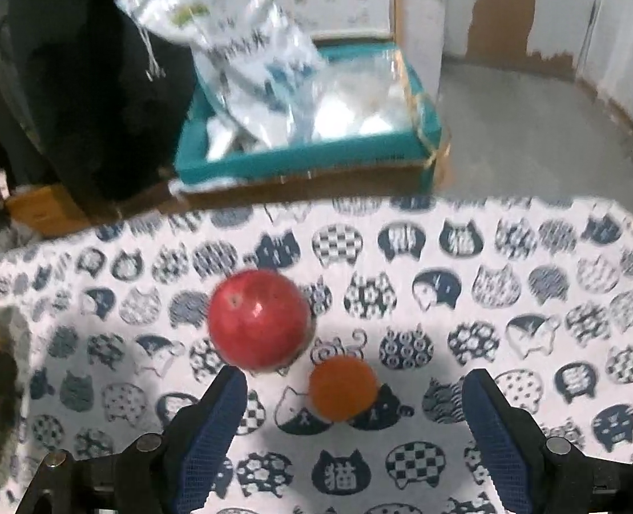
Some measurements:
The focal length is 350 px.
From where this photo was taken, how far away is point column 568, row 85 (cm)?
118.9 centimetres
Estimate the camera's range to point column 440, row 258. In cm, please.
27.4 centimetres
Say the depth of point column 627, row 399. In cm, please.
17.3 centimetres
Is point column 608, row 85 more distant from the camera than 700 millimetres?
Yes
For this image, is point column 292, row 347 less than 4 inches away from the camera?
No
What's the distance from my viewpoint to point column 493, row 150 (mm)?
937 millimetres
